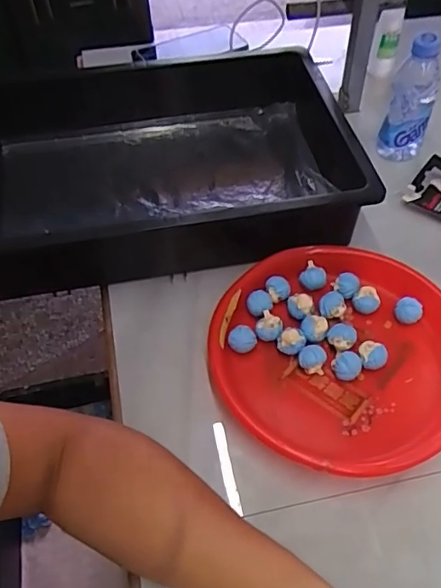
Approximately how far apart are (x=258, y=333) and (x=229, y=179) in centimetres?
24.2

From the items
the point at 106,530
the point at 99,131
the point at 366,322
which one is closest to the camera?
the point at 106,530

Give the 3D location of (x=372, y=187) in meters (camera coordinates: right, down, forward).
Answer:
(0.157, -0.109, 0.545)

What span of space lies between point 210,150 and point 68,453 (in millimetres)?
468

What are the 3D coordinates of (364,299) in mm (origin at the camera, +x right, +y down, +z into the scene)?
(151, 6, 541)

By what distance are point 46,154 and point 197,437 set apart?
43.0 centimetres

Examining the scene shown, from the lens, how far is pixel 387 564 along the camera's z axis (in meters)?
0.400

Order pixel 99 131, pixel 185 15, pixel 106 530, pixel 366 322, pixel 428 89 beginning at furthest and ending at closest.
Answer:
1. pixel 185 15
2. pixel 99 131
3. pixel 428 89
4. pixel 366 322
5. pixel 106 530

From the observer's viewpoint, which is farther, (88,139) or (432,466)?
(88,139)

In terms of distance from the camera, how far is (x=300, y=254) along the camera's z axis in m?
0.574

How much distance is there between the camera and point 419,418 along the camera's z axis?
470 millimetres

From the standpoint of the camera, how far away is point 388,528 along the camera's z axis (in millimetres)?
418

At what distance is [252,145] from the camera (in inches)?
28.86

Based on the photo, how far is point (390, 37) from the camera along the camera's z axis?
0.800m

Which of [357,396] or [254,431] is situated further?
[357,396]

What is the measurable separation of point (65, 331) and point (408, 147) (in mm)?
1016

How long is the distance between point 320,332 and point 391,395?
0.301 feet

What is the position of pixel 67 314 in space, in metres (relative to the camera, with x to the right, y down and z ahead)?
(-0.422, 0.059, 1.467)

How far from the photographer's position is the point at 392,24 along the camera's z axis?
78.4cm

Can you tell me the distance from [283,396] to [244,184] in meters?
0.302

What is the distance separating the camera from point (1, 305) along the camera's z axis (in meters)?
1.500

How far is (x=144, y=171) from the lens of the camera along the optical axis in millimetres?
707
